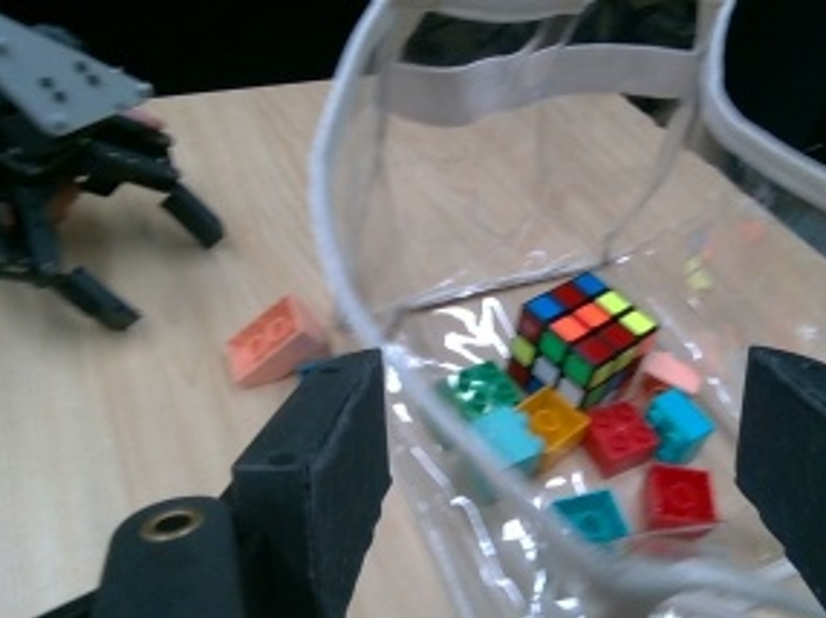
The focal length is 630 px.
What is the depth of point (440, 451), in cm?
33.6
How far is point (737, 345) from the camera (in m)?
0.426
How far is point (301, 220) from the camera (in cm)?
44.7
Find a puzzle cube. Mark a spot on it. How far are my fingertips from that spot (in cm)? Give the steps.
Where the fingertips would meet: at (559, 384), depth ≈ 11.2 cm
Puzzle cube: at (584, 336), depth ≈ 32.9 cm
Forward = object depth - fingertip depth = 32.9 - 11.2 = 21.7 cm
Right of the fingertips ≈ 3.0 cm
Down from the fingertips ≈ -1.2 cm
Distance = sqrt(forward^2 + right^2 + down^2) = sqrt(21.7^2 + 3.0^2 + (-1.2)^2) = 21.9 cm
